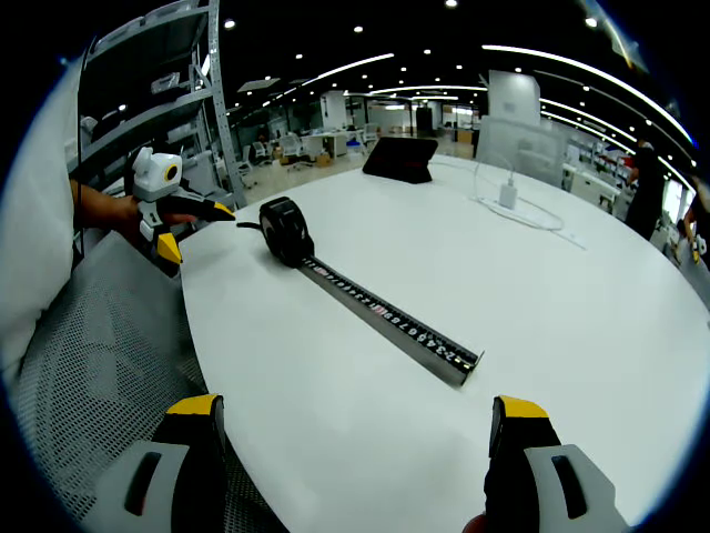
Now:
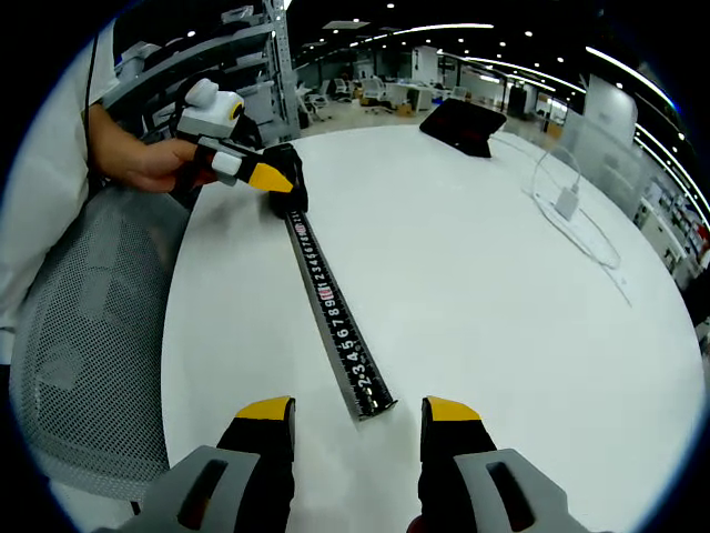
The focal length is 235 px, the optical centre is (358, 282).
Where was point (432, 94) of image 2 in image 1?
[345, 138]
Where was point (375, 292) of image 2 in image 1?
[411, 299]
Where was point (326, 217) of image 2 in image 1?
[334, 257]
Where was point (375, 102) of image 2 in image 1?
[295, 159]
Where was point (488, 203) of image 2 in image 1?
[451, 216]
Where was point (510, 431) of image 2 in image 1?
[552, 350]
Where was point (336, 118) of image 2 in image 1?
[261, 182]
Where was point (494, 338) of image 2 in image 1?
[506, 300]
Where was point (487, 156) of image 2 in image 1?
[429, 179]
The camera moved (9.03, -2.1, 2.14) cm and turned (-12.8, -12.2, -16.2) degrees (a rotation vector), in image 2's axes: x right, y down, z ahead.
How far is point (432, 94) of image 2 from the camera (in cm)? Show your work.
In image 1: (345, 138)
Lens distortion: too large to triangulate
Depth ≈ 310.0 cm
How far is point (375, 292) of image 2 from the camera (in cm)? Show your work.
In image 1: (411, 299)
Lens distortion: small
Without the rotation = (411, 299) rotated by (12.8, 12.2, 16.2) degrees = (467, 269)
Disparity in x = 467 - 375 = 92 px
Pixels from centre = 467 - 358 = 109 px
Depth = (focal length · move right - pixels from centre · move ahead) / disparity = (235 · 9.03 - 109 · 2.14) / 92 = (2122.05 - 233.26) / 92 = 1888.79 / 92 = 20.5 cm
